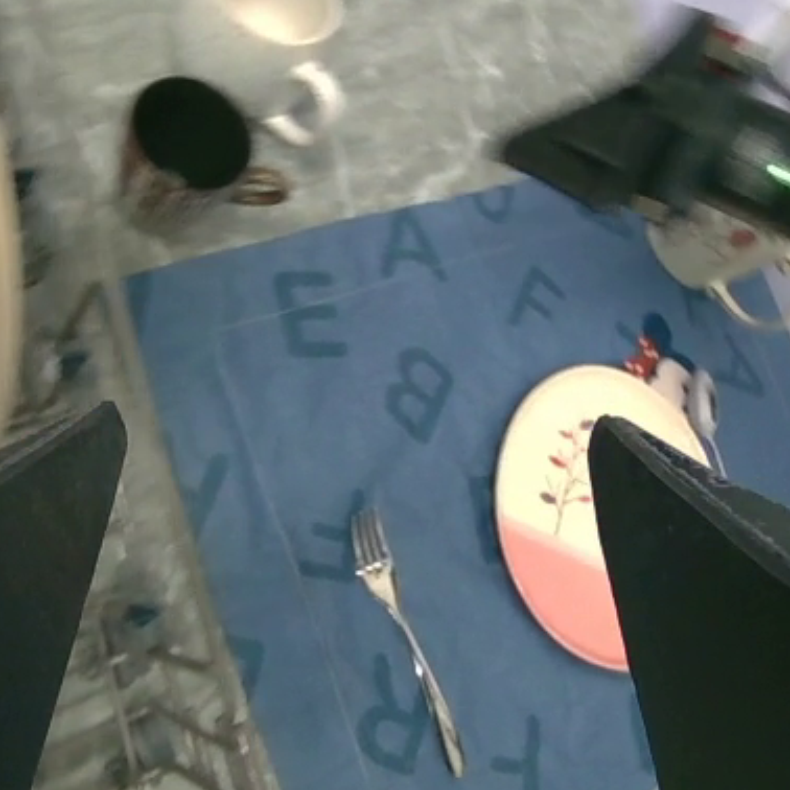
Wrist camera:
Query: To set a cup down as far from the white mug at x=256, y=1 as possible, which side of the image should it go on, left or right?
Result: right
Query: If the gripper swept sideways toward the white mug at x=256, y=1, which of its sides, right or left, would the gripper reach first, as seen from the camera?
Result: right
